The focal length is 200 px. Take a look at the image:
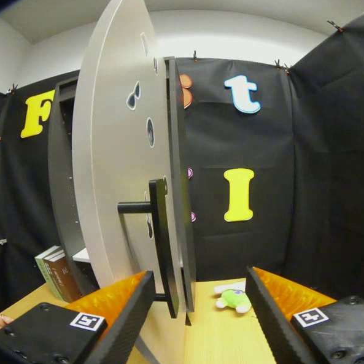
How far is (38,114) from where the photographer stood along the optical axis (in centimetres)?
82.8

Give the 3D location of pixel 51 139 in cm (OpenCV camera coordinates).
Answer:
(-39.0, -14.5, 49.8)

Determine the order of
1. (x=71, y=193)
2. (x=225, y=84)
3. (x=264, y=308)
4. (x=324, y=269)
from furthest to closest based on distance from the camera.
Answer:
(x=225, y=84) > (x=324, y=269) > (x=71, y=193) > (x=264, y=308)

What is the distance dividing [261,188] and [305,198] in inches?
11.09

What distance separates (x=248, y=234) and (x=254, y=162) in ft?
1.54

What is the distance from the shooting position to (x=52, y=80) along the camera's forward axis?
83.2 centimetres

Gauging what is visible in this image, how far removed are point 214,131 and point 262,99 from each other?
1.250ft

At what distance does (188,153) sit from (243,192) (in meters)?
0.38

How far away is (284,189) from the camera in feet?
3.49

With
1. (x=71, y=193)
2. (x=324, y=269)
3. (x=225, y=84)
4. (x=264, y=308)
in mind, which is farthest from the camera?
(x=225, y=84)

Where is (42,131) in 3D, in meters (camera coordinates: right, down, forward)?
(-0.734, -0.303, 0.837)

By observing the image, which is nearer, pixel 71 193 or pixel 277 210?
pixel 71 193

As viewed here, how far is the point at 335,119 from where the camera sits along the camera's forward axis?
27.95 inches

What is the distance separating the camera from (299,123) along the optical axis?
39.56 inches

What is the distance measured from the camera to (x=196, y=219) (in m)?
1.06

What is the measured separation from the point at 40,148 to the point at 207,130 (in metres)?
0.89

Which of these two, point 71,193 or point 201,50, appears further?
point 201,50

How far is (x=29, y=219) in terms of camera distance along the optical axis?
86.9cm

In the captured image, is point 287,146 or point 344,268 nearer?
point 344,268

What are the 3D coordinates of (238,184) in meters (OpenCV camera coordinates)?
(0.306, 0.014, 1.053)

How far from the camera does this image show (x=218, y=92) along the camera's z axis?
1.01 meters

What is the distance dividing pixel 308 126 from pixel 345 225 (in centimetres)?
64.1

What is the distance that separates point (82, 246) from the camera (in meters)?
0.59
